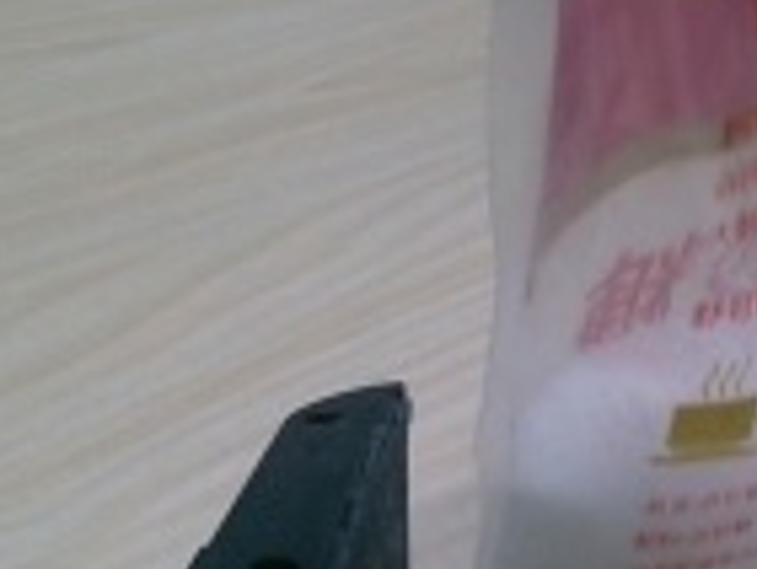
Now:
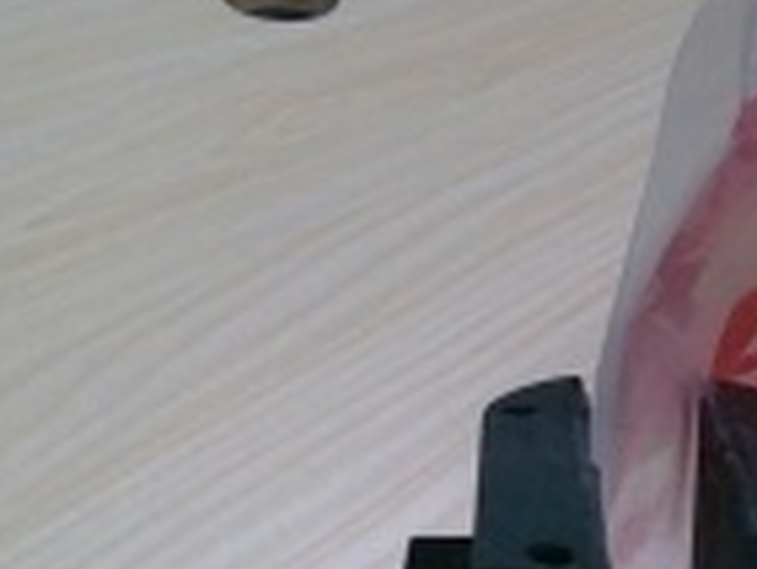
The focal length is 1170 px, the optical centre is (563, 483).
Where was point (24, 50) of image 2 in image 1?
out of view
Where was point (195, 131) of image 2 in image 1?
[468, 20]
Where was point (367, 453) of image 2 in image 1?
hidden
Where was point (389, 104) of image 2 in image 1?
hidden
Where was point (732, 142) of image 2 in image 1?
moved
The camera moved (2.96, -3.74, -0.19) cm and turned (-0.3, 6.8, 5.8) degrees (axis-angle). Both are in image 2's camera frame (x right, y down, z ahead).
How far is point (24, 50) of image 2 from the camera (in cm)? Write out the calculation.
Match in image 1: out of view, so can't triangulate
Depth by eye ~ 43.3 cm
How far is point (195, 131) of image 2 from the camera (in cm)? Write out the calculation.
Match in image 1: (468, 20)
Lens distortion: small
Without the rotation = (468, 20) rotated by (0.3, -6.8, -5.8) degrees = (278, 23)
Disparity in y = 23 - 131 = -108 px
Pixels from centre = 23 - 483 = -460 px
Depth = (focal length * move down - pixels from centre * move ahead) / disparity = (1170 * (-3.74) - (-460) * (-0.19)) / (-108) = (-4375.8 - 87.4) / (-108) = -4463.2 / (-108) = 41.3 cm
